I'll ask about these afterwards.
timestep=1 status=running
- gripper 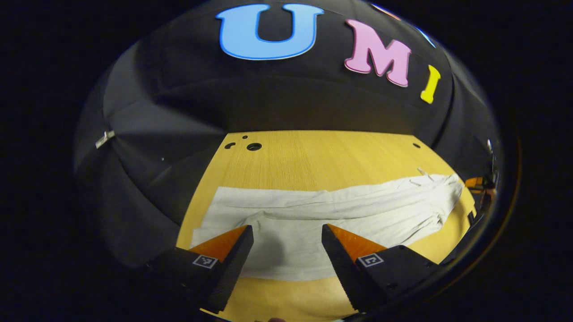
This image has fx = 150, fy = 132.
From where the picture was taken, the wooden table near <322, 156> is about 457 mm away.
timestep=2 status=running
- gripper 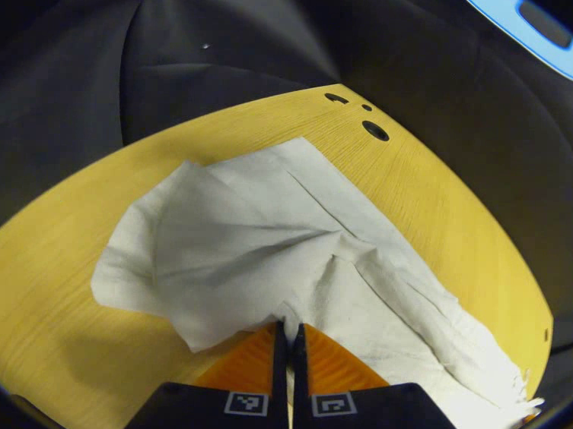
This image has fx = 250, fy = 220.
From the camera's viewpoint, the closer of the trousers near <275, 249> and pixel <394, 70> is the trousers near <275, 249>.
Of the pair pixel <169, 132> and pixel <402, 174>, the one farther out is pixel <402, 174>.
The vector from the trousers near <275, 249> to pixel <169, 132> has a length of 160 mm.
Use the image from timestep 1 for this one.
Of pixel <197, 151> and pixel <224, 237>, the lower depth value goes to pixel <224, 237>.
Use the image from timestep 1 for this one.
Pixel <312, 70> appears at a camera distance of 383 mm.
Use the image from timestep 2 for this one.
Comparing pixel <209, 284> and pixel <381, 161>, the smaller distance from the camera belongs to pixel <209, 284>.
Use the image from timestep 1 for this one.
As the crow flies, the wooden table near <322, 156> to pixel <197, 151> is 546 mm.
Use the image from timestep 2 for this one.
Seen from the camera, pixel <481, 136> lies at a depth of 353 mm.
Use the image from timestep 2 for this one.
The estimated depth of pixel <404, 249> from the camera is 216 mm.
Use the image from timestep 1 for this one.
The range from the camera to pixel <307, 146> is 516 mm.
